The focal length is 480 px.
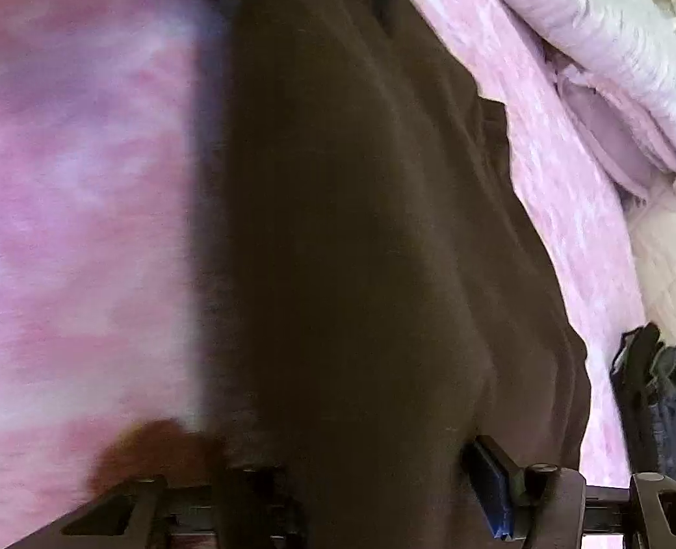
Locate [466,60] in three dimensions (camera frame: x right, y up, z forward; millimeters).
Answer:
(112, 200, 405)

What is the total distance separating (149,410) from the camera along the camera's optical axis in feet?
0.380

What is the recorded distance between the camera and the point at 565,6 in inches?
26.00

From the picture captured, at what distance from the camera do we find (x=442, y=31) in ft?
1.266

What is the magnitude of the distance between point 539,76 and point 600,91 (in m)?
0.204

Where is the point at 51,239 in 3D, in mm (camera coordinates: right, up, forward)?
(-72, 10, 106)

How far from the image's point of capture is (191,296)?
5.32 inches

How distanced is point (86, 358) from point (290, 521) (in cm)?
6.6

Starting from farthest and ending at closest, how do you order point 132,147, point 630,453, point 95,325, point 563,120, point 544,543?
point 563,120 → point 630,453 → point 132,147 → point 95,325 → point 544,543

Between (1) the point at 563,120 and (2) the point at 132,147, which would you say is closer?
(2) the point at 132,147

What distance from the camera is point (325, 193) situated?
0.378 ft

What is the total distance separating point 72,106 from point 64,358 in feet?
0.231

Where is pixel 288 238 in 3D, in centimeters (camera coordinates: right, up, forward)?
(-1.1, 0.9, 11.3)

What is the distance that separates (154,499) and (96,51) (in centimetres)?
12.9

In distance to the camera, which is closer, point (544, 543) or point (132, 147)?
point (544, 543)

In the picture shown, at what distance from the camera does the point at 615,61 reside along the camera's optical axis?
2.358 ft

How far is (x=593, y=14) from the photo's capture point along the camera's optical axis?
664mm

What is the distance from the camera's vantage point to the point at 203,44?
16.5 centimetres

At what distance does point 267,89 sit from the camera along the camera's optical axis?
0.407 ft

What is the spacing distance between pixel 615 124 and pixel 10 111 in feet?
3.533

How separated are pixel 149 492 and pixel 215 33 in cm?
16.5

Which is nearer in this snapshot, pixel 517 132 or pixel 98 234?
pixel 98 234

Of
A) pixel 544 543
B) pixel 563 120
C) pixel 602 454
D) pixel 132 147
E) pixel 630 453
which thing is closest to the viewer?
pixel 544 543
